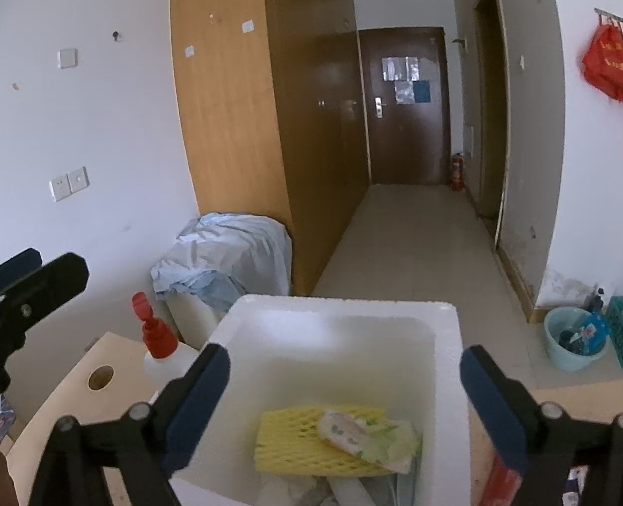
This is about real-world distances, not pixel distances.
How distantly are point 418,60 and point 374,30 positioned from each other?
0.645 meters

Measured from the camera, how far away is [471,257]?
1.907 meters

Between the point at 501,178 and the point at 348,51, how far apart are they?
1.901 meters

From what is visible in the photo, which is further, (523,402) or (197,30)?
(197,30)

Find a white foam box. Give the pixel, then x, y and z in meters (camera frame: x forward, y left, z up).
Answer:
(344, 322), at (0.220, -0.024, -0.051)

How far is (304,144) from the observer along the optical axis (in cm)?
164.2

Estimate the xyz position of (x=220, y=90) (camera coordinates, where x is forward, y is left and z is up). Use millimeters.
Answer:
(1312, 466, 800)

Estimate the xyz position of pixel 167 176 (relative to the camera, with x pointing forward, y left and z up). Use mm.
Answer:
(1428, 751, 396)

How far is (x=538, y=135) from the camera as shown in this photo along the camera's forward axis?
3.595ft

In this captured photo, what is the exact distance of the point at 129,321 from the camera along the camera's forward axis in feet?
3.953

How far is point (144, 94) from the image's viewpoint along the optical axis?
3.853 ft

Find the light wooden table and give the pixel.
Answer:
(70, 402)

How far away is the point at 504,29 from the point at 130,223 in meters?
2.330

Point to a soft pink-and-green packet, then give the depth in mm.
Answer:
[367,437], 188 mm

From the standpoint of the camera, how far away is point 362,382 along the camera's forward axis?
0.238 meters

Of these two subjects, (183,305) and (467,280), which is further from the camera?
(467,280)

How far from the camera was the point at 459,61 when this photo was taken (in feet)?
8.887

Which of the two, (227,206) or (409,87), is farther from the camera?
(409,87)

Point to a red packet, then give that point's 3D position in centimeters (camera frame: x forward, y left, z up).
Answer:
(497,501), at (14.8, -14.2, -20.1)

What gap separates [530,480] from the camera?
0.122ft

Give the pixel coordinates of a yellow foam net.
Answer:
(289, 442)

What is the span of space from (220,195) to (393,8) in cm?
310.5
